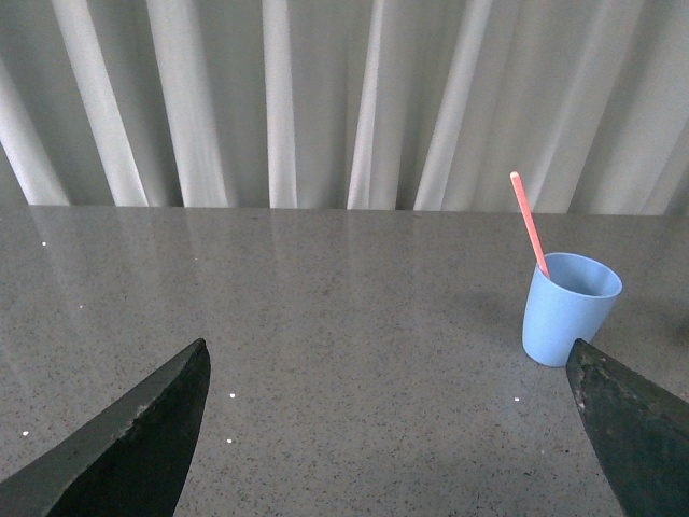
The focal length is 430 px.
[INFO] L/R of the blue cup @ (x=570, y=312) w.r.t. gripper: Right.
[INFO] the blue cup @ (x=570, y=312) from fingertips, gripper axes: Right 7.9 inches, down 6.6 inches, forward 9.5 inches.
